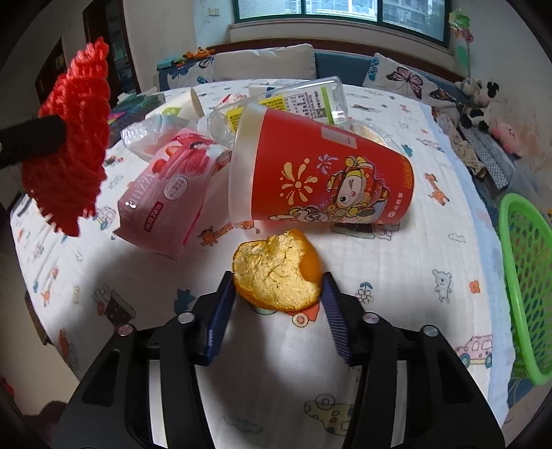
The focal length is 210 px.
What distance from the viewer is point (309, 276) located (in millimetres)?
115

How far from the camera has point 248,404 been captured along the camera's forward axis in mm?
83

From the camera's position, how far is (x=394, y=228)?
6.05 inches

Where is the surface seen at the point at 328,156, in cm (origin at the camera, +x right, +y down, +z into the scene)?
(2.7, -3.5, 10.9)

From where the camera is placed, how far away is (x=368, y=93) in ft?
1.316

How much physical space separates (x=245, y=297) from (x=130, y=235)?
0.293 feet

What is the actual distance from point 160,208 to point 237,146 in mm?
71

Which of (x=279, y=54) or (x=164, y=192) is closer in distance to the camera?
(x=164, y=192)

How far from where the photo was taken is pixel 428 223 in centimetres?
15.4

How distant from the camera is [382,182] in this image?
0.115 meters

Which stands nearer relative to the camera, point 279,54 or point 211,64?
point 279,54

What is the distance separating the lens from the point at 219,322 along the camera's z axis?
8.1cm

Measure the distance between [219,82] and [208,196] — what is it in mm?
570

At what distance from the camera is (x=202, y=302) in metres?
0.088

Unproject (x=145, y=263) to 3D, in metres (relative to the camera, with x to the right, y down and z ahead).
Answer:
(-0.105, 0.032, 0.144)

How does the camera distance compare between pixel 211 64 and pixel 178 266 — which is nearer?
pixel 178 266

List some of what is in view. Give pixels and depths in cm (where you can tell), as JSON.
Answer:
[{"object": "littered bedsheet", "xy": [397, 269], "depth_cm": 13.0}, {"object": "green basket", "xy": [524, 276]}]

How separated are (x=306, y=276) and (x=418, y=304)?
82mm
